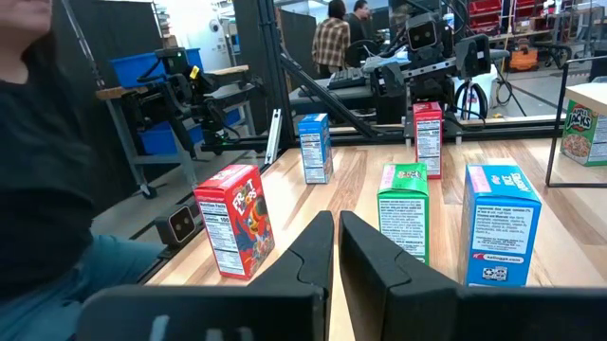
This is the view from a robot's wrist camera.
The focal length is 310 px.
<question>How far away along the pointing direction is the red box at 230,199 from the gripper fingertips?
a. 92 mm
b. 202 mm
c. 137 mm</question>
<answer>b</answer>
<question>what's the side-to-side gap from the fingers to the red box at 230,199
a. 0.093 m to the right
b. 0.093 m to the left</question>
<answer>b</answer>
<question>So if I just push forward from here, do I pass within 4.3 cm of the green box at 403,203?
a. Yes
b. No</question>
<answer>b</answer>
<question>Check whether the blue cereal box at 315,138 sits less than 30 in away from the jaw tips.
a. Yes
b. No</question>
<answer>a</answer>
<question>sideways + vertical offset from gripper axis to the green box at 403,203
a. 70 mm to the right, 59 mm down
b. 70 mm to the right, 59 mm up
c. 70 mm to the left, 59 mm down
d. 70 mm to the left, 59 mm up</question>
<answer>a</answer>
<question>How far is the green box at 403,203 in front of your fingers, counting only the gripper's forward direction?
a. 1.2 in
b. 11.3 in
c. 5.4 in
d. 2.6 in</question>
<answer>c</answer>
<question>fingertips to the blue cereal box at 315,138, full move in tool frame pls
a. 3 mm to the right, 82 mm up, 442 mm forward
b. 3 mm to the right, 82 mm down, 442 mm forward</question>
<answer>b</answer>
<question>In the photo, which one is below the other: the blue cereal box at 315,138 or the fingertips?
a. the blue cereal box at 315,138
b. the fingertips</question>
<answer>b</answer>
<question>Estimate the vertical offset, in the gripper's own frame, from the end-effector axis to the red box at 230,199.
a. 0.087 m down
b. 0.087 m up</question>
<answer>a</answer>
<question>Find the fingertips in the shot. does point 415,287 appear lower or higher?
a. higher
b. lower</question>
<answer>b</answer>
